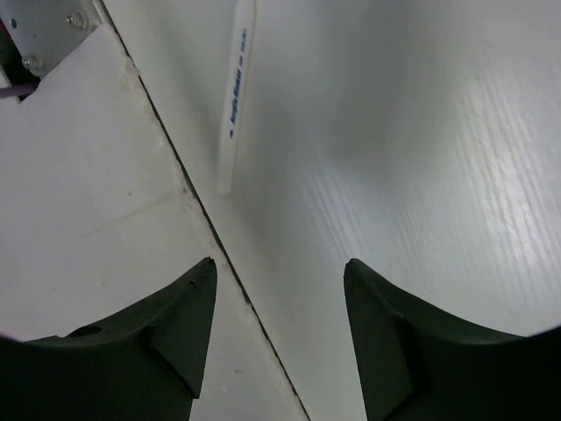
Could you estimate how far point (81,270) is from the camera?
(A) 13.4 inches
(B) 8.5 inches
A
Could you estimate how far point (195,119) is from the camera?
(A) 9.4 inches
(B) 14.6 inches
A
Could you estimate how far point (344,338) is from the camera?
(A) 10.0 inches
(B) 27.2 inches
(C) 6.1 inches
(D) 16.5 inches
A
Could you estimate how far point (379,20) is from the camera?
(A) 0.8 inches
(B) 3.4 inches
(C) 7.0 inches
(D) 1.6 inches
C
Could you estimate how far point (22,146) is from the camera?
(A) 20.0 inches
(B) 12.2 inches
B
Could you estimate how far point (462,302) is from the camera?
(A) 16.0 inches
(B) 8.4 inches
B
